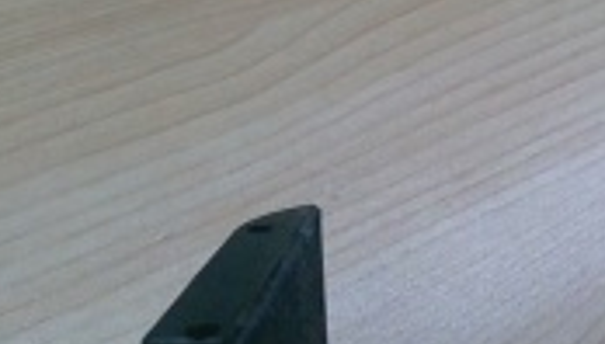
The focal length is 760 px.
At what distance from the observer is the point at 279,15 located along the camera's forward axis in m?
0.213

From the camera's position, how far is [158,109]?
0.197 metres

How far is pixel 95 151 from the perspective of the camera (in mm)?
191

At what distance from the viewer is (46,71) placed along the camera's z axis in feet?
0.681

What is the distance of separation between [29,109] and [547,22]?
13.4cm

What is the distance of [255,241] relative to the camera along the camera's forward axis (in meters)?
0.095

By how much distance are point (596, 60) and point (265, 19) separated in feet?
0.294

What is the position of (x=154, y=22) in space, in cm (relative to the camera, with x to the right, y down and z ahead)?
(-3.7, -3.9, 21.5)

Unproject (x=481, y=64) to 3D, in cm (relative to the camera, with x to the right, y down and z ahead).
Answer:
(4.7, -2.8, 19.6)

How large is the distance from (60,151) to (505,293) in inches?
4.28

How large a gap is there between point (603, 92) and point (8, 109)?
14.7cm

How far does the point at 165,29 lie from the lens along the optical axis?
0.700 feet

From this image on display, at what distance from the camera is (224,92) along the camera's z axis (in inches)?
7.80

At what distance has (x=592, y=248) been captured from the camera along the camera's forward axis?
0.527ft

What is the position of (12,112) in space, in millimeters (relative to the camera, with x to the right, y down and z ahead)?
(-68, -14, 200)

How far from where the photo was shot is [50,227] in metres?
0.179

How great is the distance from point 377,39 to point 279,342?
5.22 inches

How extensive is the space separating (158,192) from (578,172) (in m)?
0.098
